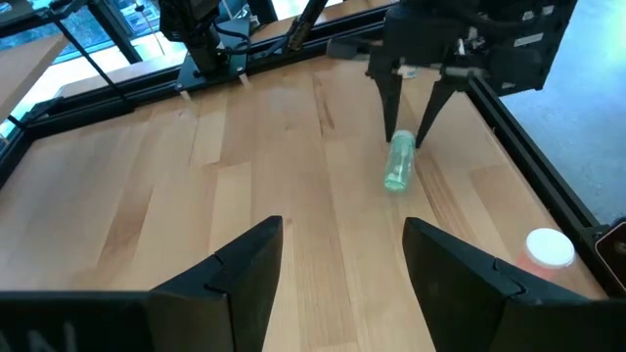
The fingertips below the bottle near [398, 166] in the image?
yep

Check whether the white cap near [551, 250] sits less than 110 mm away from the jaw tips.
nope

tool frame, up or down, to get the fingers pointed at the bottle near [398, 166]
down

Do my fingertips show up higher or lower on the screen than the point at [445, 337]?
higher

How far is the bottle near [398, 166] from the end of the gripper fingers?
roughly 230 mm

